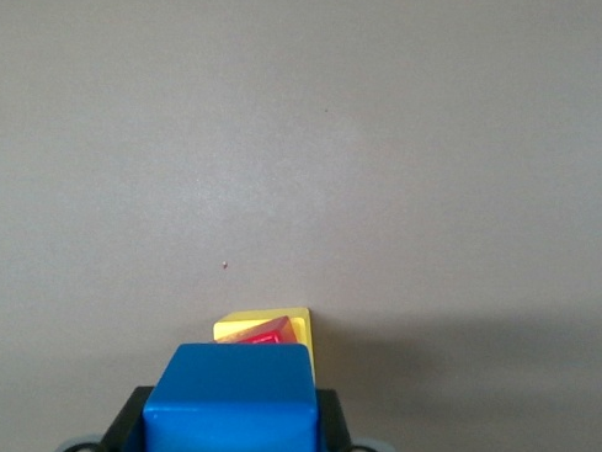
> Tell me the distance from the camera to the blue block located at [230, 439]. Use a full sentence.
The z-distance from the camera to the blue block located at [230, 439] is 4.8 inches.
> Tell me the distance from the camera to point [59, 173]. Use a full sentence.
The z-distance from the camera to point [59, 173] is 12.0 inches.
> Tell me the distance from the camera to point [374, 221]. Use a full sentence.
The z-distance from the camera to point [374, 221] is 11.5 inches.
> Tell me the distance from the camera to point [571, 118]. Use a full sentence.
The z-distance from the camera to point [571, 118] is 11.4 inches.
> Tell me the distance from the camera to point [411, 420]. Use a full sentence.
The z-distance from the camera to point [411, 420] is 11.2 inches.
